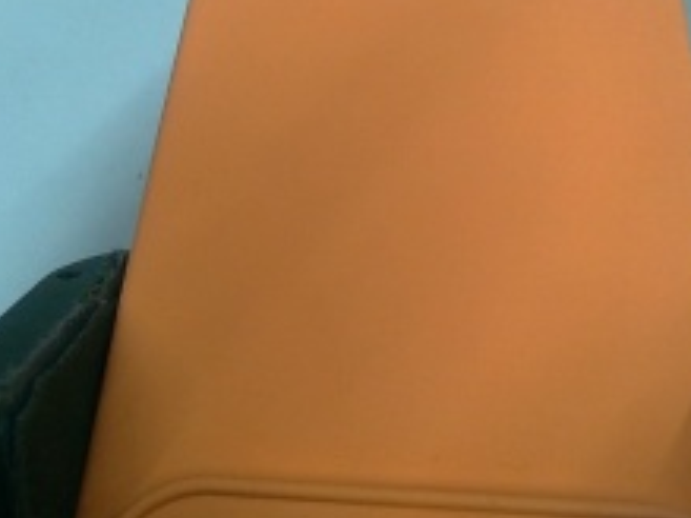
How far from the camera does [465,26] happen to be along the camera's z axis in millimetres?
89

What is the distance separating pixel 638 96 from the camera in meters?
0.084

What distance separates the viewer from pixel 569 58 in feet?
0.284

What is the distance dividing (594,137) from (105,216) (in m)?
0.126

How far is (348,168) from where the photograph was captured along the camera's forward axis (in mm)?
80

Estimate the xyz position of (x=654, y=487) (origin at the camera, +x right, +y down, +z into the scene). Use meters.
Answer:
(0.030, 0.022, 0.066)

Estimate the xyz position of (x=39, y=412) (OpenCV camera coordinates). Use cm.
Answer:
(-2.9, 1.4, 6.4)

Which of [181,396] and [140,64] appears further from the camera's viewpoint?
[140,64]

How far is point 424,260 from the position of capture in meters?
0.075

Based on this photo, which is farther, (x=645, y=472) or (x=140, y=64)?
(x=140, y=64)

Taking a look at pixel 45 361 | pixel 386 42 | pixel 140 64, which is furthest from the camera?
pixel 140 64

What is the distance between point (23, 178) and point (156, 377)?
12.4 cm

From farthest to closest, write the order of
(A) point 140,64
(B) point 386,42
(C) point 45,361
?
1. (A) point 140,64
2. (B) point 386,42
3. (C) point 45,361

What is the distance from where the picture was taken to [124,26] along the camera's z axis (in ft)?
0.632

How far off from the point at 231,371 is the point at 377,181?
0.027 meters

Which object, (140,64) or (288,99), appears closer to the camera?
(288,99)

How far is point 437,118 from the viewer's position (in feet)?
0.272

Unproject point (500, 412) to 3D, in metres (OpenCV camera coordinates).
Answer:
(0.015, 0.015, 0.068)

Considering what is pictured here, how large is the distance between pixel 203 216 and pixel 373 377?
27 millimetres

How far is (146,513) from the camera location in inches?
2.62

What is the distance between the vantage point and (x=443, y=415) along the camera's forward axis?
68 mm
